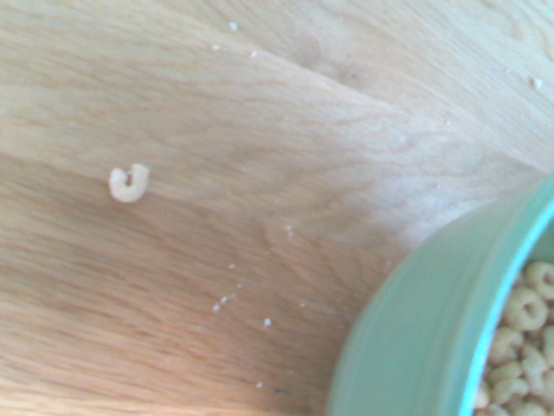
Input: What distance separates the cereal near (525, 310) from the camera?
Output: Roughly 150 millimetres
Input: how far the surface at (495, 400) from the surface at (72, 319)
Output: Roughly 111 millimetres
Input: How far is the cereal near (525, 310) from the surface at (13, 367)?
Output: Roughly 131 millimetres
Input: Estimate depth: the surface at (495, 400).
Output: Roughly 143 millimetres
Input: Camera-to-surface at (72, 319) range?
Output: Roughly 115 millimetres
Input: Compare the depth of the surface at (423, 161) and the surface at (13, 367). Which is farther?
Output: The surface at (423, 161)
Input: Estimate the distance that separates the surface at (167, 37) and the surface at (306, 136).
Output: Roughly 46 millimetres
